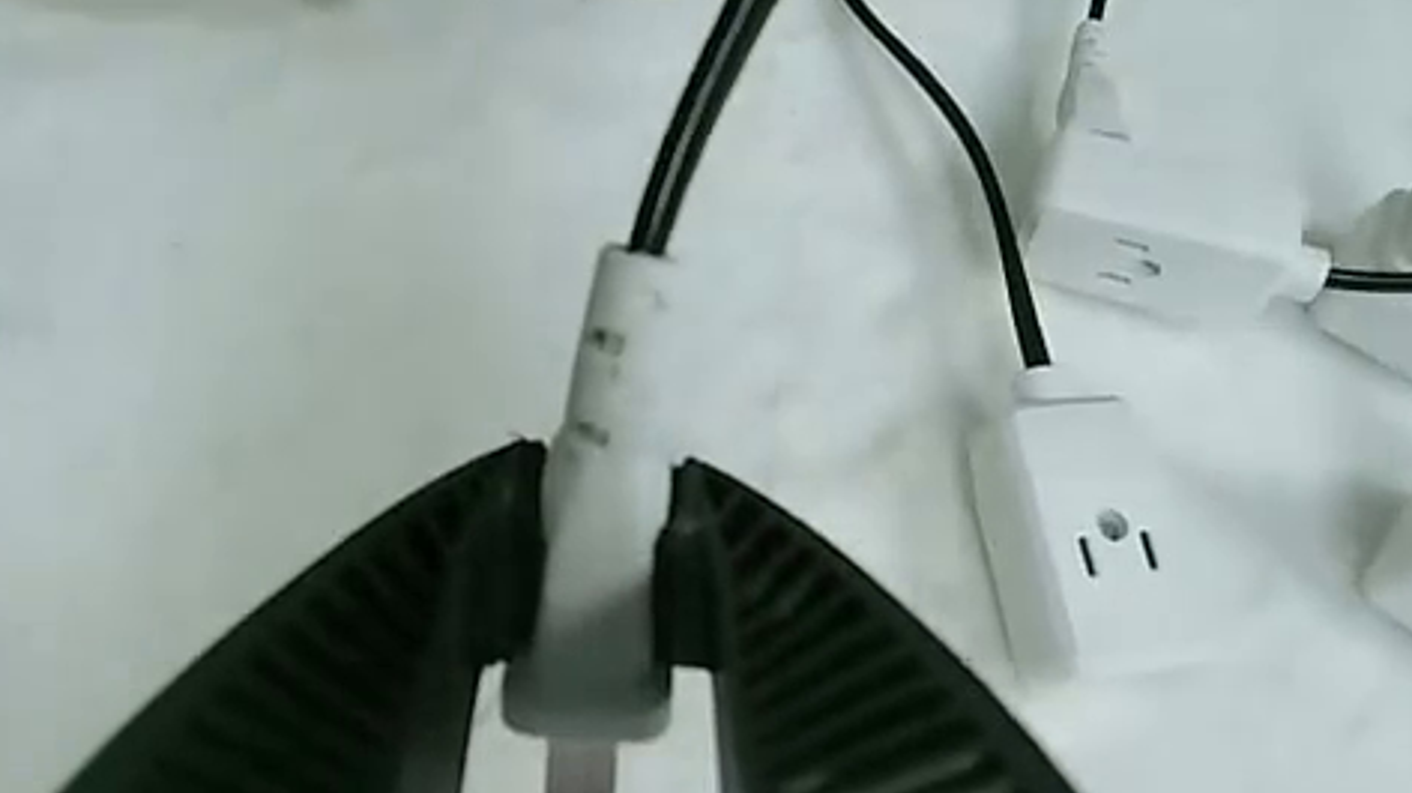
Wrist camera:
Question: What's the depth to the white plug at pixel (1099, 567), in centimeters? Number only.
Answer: 23.8

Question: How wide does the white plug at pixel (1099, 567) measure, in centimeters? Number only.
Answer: 3.7

